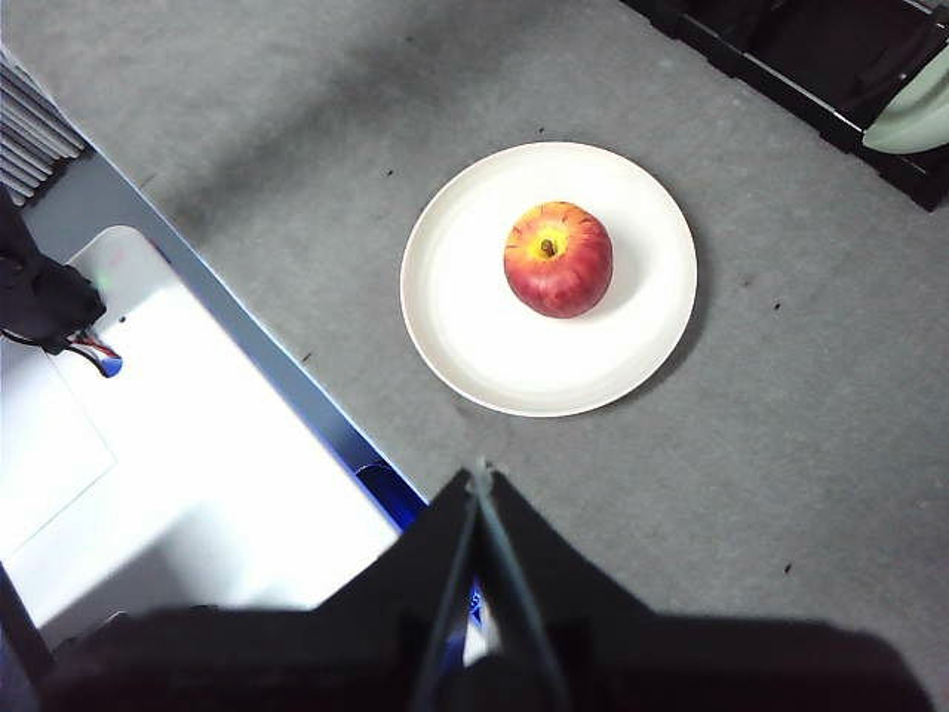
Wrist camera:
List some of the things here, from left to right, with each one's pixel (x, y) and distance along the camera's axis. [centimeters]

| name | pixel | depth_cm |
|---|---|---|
| white plate | [461, 316] | 47.1 |
| red apple | [558, 257] | 41.1 |
| black dish rack | [835, 66] | 47.5 |

